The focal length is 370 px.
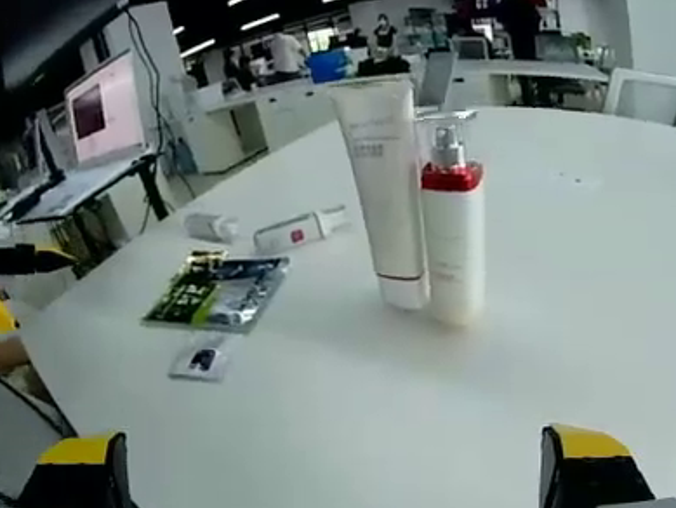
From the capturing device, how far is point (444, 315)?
0.926ft

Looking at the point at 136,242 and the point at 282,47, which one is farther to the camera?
the point at 282,47

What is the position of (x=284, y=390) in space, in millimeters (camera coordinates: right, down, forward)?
(-41, 104, 266)

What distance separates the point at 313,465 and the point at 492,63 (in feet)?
10.629

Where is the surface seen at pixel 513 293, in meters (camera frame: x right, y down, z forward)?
(0.158, 0.034, 0.303)

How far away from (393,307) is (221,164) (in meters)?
3.920

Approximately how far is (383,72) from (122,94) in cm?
225.9

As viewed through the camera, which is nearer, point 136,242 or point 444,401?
point 444,401

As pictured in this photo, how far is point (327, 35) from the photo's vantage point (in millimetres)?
5425

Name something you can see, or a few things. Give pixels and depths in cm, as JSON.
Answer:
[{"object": "round white table", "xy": [619, 307], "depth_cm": 25.2}, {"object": "red collar", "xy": [452, 178], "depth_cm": 22.1}, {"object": "tall white tube", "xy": [388, 195], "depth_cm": 26.7}]

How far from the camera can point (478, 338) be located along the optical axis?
0.270m

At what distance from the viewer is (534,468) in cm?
16.7

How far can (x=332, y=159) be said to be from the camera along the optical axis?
0.764 meters

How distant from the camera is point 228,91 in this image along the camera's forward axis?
4.248 meters

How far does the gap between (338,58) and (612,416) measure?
9.697 feet

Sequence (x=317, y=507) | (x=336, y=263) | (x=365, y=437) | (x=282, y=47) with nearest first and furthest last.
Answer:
(x=317, y=507) → (x=365, y=437) → (x=336, y=263) → (x=282, y=47)

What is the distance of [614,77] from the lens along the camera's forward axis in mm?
757

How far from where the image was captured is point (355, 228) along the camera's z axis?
1.541 ft
